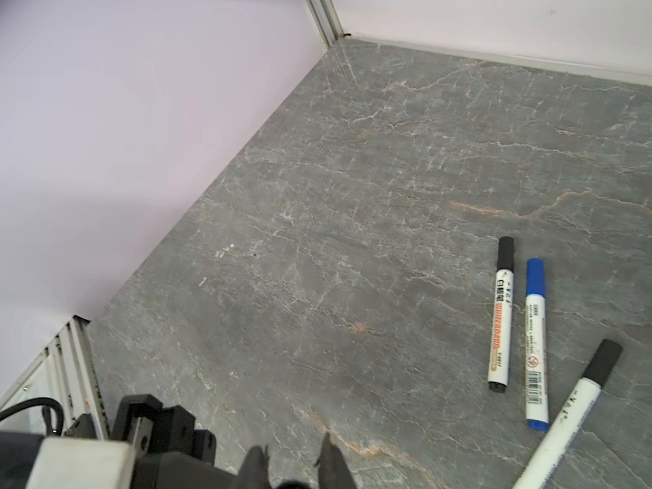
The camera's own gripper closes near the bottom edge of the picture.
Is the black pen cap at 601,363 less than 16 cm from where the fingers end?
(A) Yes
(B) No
(B) No

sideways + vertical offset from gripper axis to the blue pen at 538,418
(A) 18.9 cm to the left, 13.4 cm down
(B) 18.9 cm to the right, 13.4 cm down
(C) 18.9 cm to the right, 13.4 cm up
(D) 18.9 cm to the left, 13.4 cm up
(B) 18.9 cm to the right, 13.4 cm down

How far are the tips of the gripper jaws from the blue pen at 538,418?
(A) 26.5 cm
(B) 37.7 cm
(A) 26.5 cm

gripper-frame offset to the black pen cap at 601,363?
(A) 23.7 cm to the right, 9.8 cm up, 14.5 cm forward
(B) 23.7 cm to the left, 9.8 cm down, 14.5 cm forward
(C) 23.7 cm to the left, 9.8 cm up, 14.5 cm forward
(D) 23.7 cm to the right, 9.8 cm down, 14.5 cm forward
(D) 23.7 cm to the right, 9.8 cm down, 14.5 cm forward

